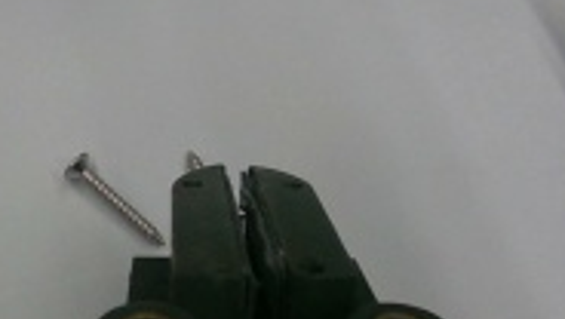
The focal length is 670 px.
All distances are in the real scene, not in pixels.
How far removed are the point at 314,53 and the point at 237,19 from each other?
0.020 meters

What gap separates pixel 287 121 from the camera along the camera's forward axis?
5.98 inches

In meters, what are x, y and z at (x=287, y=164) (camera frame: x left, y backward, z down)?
(0.000, -0.147, 0.001)

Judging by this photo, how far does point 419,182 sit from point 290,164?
0.029m

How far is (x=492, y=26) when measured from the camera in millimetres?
176

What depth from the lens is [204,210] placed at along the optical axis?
0.092m

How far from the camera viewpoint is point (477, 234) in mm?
151

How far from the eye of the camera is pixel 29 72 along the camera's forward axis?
0.468ft

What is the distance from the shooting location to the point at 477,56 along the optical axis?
0.171m

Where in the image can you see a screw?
[191,157]

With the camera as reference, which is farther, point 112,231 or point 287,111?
point 287,111

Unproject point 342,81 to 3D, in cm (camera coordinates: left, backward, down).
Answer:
(-1.3, -16.0, -1.8)

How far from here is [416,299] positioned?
0.463 ft

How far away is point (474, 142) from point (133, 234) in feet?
0.264

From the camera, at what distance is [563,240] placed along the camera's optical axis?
155mm

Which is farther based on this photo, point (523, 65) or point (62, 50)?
point (523, 65)

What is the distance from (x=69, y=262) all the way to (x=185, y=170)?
0.031 m

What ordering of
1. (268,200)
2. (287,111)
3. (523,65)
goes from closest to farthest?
(268,200), (287,111), (523,65)
